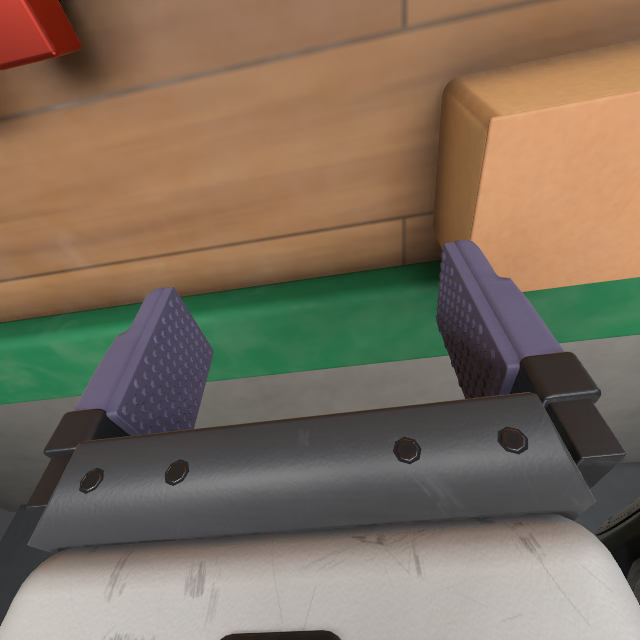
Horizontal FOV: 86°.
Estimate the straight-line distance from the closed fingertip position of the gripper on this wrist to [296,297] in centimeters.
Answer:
19.1

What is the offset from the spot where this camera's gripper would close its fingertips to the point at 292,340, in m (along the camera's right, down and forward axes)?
(-0.025, 0.027, 0.217)

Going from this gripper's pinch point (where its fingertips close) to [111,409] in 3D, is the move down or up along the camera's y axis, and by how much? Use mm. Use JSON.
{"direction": "down", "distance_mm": 29}

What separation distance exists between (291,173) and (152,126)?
0.343ft

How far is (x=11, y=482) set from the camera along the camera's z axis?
3.067 m

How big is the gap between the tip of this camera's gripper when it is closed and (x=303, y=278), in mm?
220

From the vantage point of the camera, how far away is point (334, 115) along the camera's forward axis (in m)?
0.242

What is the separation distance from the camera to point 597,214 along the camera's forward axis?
0.199m

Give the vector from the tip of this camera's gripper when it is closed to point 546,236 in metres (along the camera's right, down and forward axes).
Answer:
(0.142, -0.045, 0.078)

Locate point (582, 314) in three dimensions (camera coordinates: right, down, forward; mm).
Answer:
(250, -5, 324)

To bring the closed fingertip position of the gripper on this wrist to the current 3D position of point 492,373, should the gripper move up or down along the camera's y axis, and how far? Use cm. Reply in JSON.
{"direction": "down", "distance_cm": 2.0}

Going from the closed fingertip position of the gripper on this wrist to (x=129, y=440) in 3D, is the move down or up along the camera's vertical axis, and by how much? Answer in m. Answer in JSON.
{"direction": "down", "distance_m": 0.031}

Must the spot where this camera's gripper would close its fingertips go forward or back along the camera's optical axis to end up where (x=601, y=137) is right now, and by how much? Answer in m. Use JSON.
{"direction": "forward", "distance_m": 0.037}

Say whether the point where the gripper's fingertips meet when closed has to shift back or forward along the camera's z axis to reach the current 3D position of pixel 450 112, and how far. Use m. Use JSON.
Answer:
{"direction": "forward", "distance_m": 0.086}

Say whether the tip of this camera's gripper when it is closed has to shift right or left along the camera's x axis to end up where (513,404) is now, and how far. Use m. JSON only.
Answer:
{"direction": "right", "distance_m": 0.038}

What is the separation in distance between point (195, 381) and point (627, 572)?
0.924 ft

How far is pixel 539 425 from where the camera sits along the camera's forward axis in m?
0.059

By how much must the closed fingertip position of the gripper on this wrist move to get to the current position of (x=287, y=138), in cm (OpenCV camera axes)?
(-2.1, -12.9, 12.2)

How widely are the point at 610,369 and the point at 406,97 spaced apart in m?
2.328

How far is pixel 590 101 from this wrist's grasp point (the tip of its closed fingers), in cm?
16.2
